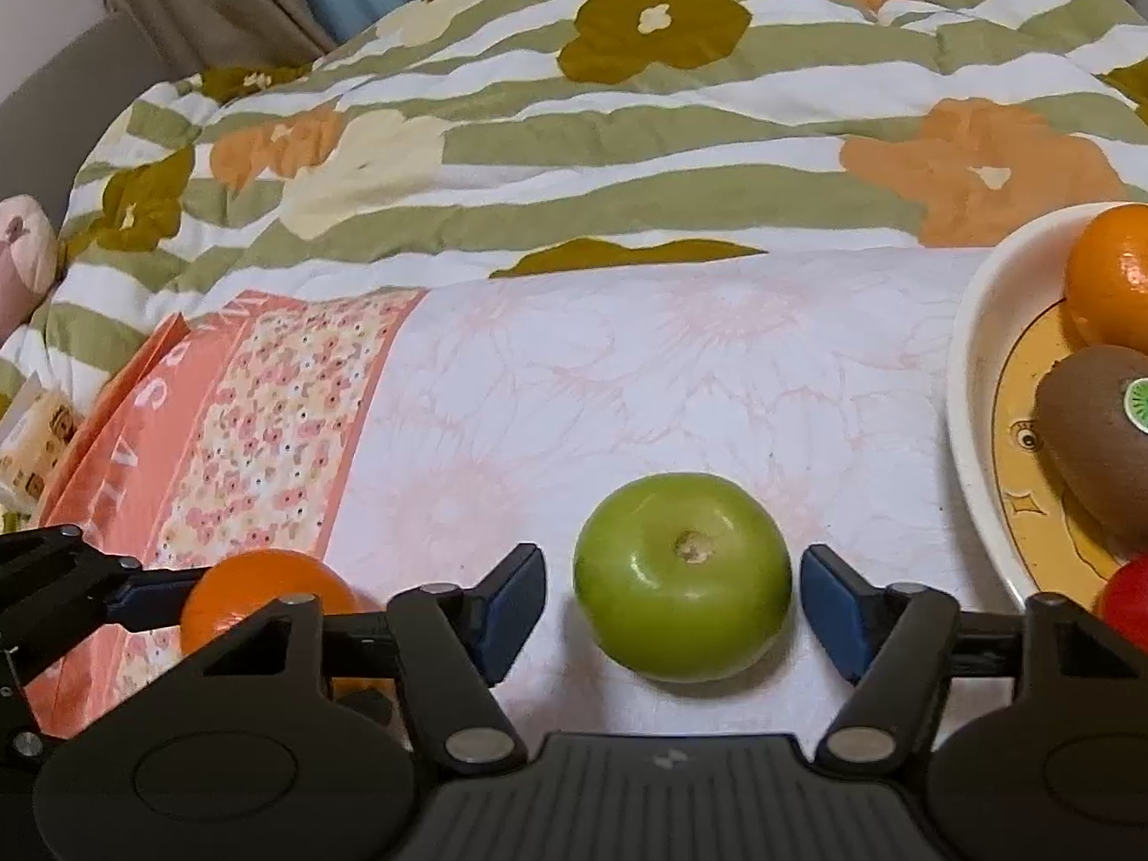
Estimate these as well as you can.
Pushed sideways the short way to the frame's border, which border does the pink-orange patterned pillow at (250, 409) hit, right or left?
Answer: left
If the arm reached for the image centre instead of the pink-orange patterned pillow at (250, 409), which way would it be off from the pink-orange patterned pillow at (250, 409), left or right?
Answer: right
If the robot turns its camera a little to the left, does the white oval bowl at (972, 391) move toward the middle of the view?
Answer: no
